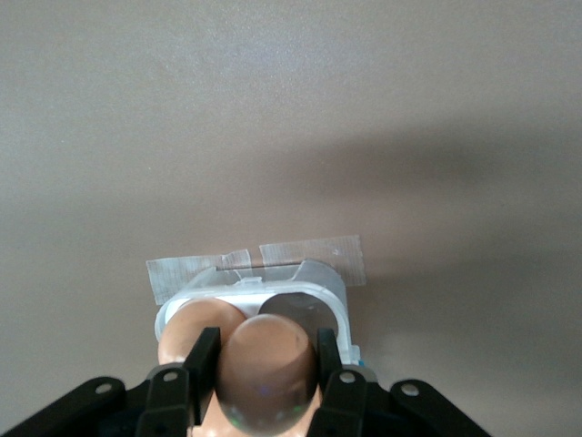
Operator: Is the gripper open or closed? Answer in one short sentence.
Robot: It is partly open, with its two black fingers on either side of an egg.
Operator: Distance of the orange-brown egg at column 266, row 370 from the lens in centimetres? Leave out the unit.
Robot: 12.6
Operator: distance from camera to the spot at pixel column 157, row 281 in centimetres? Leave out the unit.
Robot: 22.2
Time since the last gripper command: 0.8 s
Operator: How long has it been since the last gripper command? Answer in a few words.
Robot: 0.8 s
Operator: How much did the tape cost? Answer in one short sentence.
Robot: I can't tell the tape's price from a photo.
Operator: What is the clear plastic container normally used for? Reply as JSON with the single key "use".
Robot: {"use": "holding and protecting eggs"}
